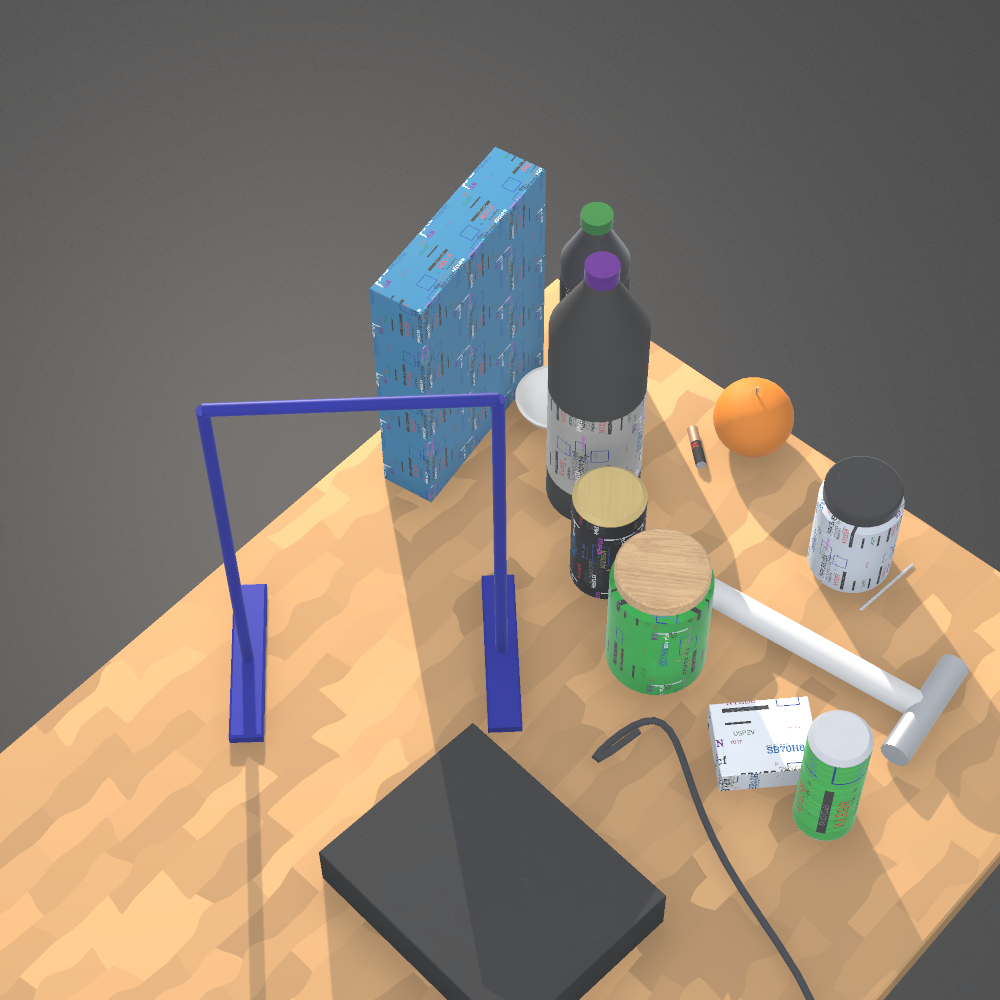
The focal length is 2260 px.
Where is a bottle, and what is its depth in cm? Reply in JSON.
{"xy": [595, 380], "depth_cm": 192.8}
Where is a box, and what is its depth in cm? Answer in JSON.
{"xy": [491, 880], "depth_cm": 183.4}
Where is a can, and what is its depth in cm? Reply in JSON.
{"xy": [603, 524], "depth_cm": 195.4}
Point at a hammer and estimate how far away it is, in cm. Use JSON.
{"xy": [854, 670], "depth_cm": 197.8}
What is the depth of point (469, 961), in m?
1.792
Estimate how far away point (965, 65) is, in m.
3.671
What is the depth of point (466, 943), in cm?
180.1
